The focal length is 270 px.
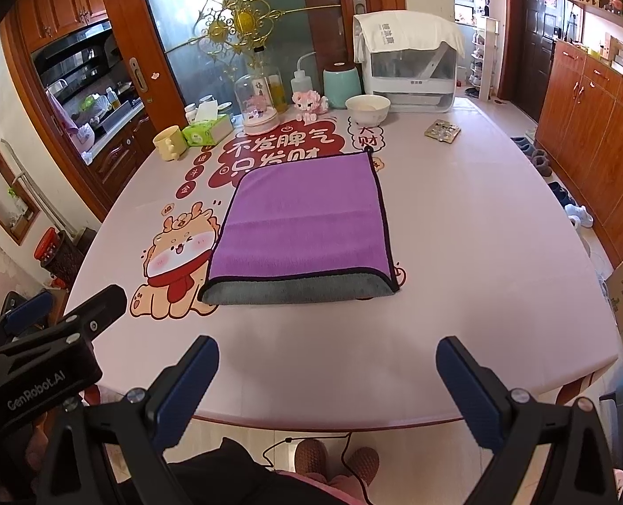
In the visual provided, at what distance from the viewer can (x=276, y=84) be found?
71.6 cm

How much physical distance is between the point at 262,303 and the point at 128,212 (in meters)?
0.53

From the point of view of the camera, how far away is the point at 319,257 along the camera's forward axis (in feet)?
1.32

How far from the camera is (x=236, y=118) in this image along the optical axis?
2.692 feet

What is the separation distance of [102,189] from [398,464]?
1953 mm

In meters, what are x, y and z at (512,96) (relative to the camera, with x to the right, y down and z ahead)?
(2.371, -1.934, 2.167)

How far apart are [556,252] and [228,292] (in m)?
0.56

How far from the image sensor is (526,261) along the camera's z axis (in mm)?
335

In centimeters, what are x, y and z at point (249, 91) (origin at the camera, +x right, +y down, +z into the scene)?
(-17.7, -44.6, 64.0)

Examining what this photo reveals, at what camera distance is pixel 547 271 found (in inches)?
12.41

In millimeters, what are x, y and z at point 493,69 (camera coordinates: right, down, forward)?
(1994, -2100, 1996)

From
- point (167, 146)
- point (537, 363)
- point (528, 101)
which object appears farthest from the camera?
point (528, 101)

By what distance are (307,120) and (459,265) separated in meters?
0.57

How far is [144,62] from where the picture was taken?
0.65 m

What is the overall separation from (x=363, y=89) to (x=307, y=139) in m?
0.28

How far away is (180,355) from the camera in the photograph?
1.152ft

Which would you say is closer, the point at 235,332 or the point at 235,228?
the point at 235,332

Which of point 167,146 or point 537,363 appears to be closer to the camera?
point 537,363

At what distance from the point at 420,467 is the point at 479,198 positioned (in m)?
0.93

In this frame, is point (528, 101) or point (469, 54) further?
point (469, 54)

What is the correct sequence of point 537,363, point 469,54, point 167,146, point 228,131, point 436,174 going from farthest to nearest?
point 469,54
point 228,131
point 167,146
point 436,174
point 537,363

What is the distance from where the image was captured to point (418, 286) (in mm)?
352

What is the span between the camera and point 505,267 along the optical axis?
339 millimetres
